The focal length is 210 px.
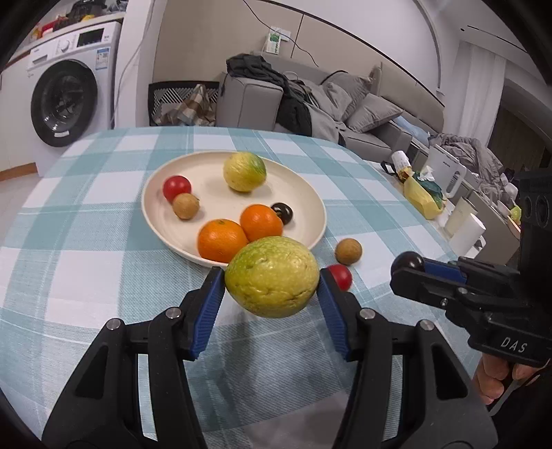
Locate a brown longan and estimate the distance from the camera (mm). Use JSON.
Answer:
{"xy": [186, 206], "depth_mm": 190}

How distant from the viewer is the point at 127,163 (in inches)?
10.40

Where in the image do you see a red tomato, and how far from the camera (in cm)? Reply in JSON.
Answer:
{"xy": [177, 187], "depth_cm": 20.1}

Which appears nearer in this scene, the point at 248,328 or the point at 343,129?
the point at 248,328

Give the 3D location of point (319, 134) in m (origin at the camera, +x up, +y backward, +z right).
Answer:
(0.430, -1.035, 0.258)

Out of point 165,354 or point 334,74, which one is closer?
point 165,354

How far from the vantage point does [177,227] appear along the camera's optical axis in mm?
191

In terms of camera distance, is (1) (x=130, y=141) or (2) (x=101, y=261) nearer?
(2) (x=101, y=261)

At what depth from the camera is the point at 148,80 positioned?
103.6cm

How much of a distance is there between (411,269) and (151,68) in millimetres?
1676

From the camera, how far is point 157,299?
136 mm

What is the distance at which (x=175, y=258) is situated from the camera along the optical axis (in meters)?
0.170

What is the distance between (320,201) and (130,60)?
3.741 ft

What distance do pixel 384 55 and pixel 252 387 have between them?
8.753 feet

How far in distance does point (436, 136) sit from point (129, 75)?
2.781 m

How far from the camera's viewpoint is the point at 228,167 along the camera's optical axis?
0.770 feet

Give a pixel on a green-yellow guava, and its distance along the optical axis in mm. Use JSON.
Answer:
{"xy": [272, 276], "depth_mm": 100}

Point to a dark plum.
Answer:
(282, 212)

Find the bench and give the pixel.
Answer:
[86,242]

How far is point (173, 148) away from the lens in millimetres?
326

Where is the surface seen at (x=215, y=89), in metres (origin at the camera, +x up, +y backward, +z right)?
(0.974, -1.375, -0.420)

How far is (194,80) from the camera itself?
4.243 feet
